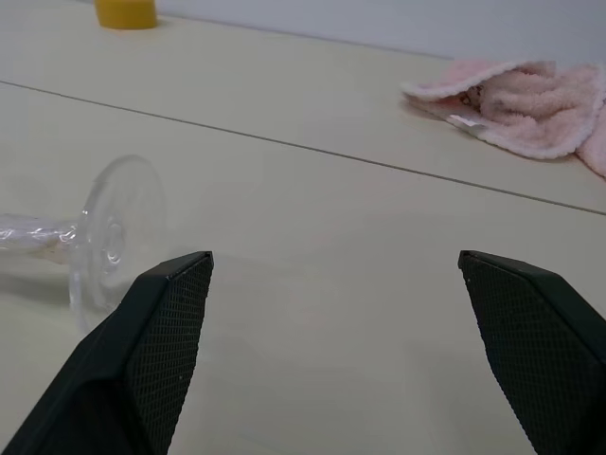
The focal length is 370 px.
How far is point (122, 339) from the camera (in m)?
0.060
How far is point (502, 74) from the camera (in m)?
0.329
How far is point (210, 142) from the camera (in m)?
0.273
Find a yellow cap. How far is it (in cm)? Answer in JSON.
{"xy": [125, 14], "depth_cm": 51.8}
